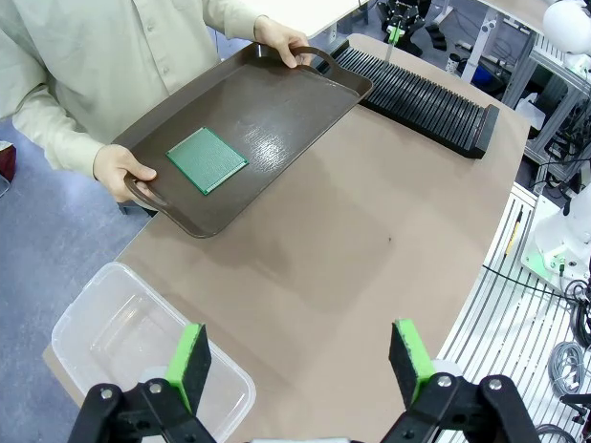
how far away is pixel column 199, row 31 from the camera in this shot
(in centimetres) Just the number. 59.9
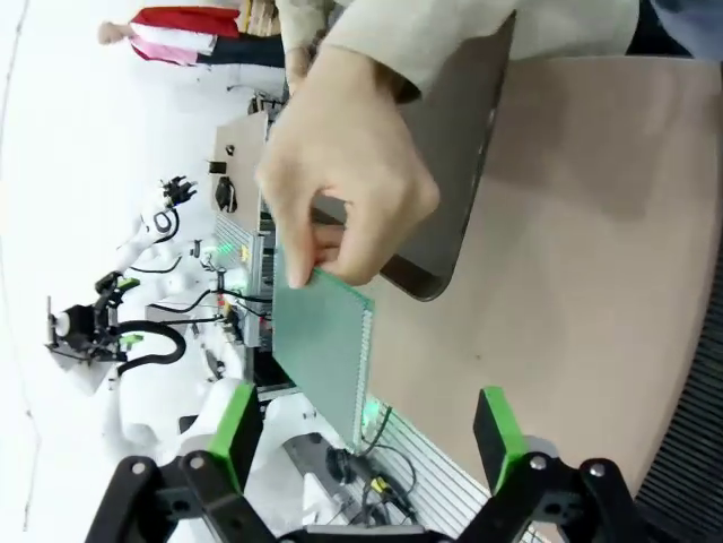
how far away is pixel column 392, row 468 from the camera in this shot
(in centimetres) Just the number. 96.4
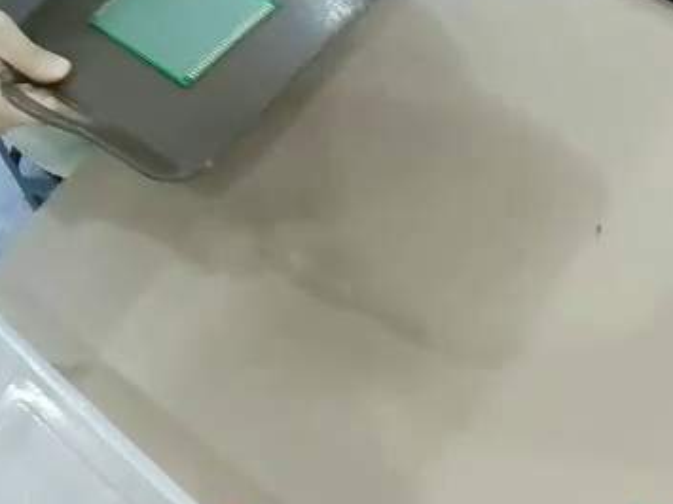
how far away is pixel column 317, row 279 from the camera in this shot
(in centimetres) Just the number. 52.3
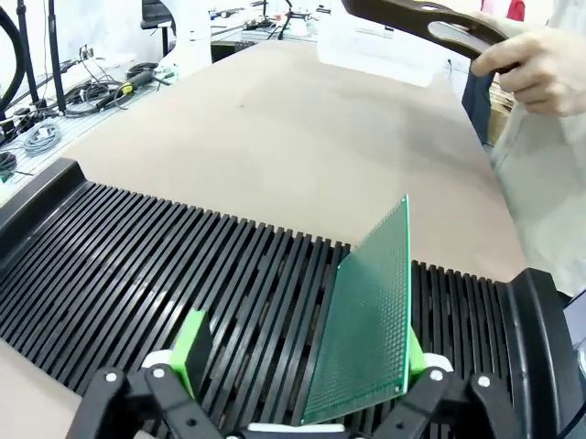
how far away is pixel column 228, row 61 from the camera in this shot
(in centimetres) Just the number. 72.3
